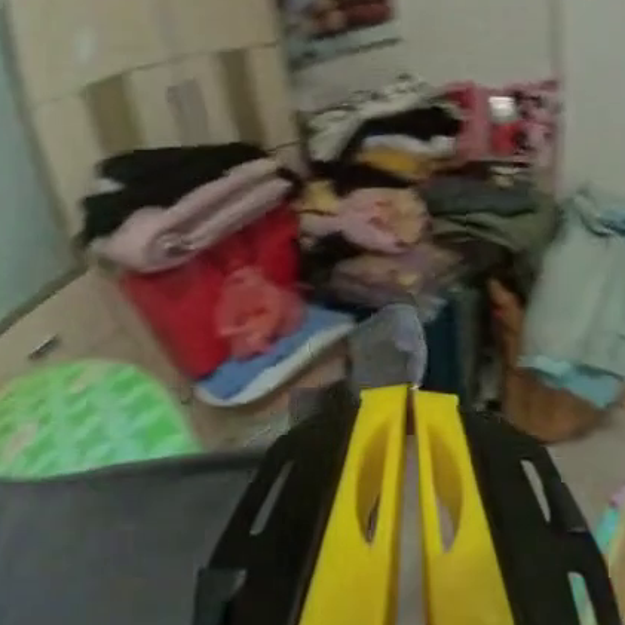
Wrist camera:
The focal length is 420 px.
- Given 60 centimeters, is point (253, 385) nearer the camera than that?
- No
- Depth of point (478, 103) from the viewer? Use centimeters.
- Approx. 140.7 centimeters
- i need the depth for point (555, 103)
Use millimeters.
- Approx. 1187 millimeters
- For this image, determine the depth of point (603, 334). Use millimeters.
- Approx. 870 millimeters
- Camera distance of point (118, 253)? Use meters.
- Approx. 1.047 meters
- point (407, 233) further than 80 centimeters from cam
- Yes
